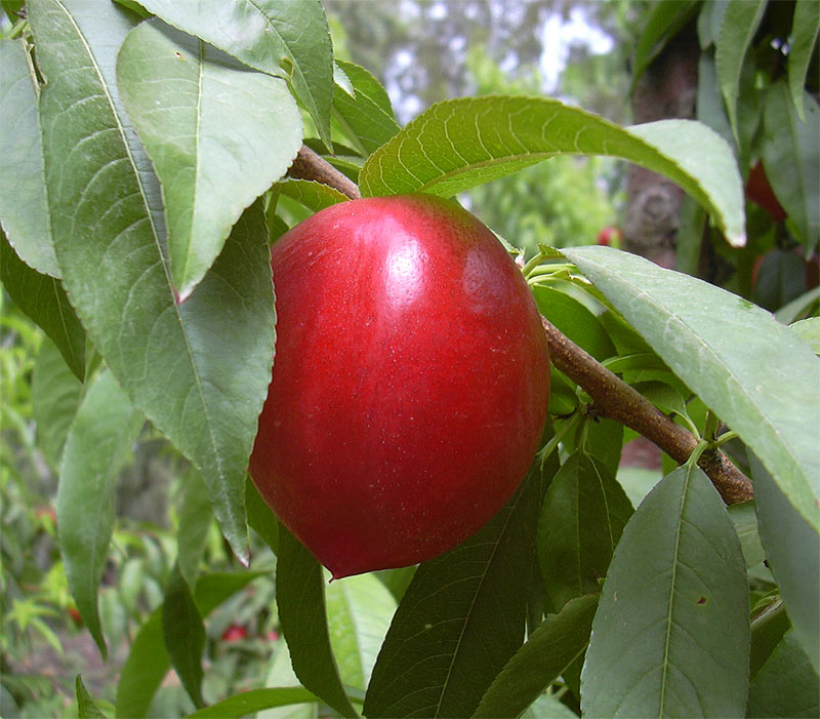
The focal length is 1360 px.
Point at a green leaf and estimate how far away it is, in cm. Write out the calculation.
Pixel: (540, 136)
Opposite edges: (374, 152), (734, 164)
Apparent size = sqrt((734 - 374)**2 + (164 - 152)**2) = 360 px
Physical size ~ 6.5 cm
Distance = focal length * physical size / apparent size = 1360 * 6.5 / 360 = 24.6 cm
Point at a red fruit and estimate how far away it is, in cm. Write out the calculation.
Pixel: (398, 383)
Opposite edges: (376, 567), (419, 195)
Apparent size = sqrt((419 - 376)**2 + (567 - 195)**2) = 374 px
Physical size ~ 7.0 cm
Distance = focal length * physical size / apparent size = 1360 * 7.0 / 374 = 25.5 cm
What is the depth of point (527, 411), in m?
0.261
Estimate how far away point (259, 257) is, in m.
0.253
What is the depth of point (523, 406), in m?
0.259
